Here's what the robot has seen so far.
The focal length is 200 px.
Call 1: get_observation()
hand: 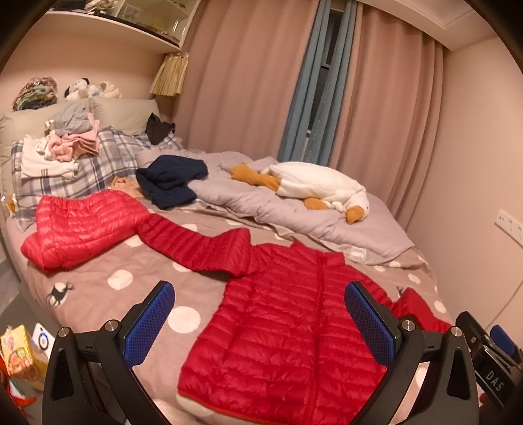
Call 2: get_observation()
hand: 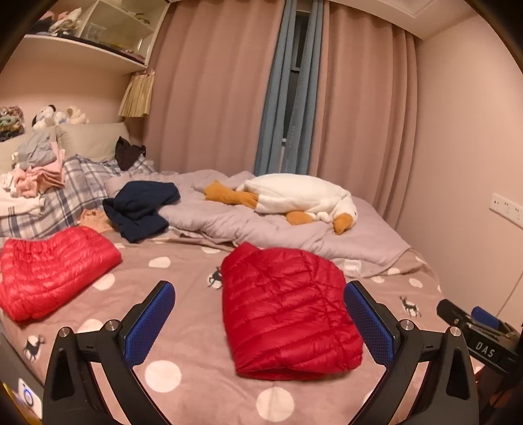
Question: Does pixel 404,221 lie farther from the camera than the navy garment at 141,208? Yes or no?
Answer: Yes

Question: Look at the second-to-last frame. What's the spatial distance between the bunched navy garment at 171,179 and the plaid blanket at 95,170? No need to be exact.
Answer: 38 cm

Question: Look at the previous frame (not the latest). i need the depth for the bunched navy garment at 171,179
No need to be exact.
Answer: 78 cm

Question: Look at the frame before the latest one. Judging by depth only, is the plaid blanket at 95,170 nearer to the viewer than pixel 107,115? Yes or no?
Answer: Yes

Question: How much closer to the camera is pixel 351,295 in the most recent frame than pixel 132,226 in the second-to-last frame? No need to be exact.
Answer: 41 cm

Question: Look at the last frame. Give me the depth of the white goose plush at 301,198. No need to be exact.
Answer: 83 cm

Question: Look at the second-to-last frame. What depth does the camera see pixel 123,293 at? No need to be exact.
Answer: 35 cm

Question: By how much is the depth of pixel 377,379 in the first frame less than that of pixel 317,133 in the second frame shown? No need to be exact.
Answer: 99 cm

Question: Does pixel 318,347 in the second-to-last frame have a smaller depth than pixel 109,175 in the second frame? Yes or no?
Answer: Yes

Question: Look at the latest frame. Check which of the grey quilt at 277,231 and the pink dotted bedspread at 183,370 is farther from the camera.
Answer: The grey quilt

